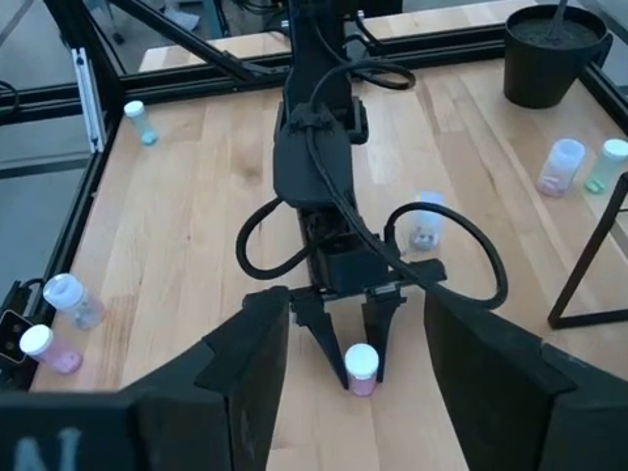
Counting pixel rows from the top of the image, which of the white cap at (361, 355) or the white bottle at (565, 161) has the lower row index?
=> The white bottle
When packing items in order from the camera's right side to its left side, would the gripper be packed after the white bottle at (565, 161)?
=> Yes
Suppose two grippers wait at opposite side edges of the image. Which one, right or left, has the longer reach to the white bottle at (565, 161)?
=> Left
